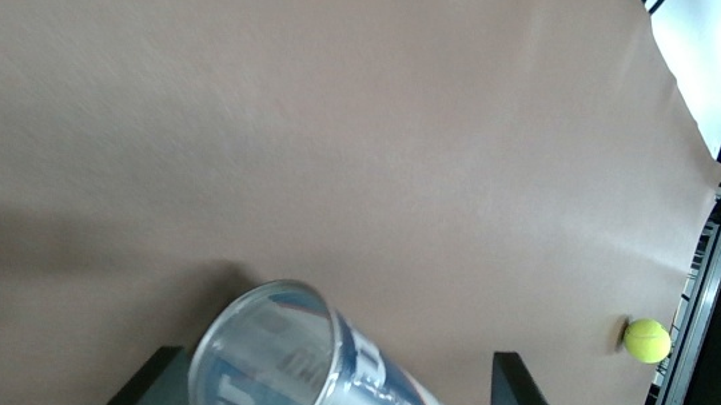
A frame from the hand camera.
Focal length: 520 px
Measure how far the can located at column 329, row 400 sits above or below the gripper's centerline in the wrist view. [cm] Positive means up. -1.8
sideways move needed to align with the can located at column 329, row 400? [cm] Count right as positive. -0.5
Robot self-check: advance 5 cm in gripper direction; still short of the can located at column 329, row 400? No
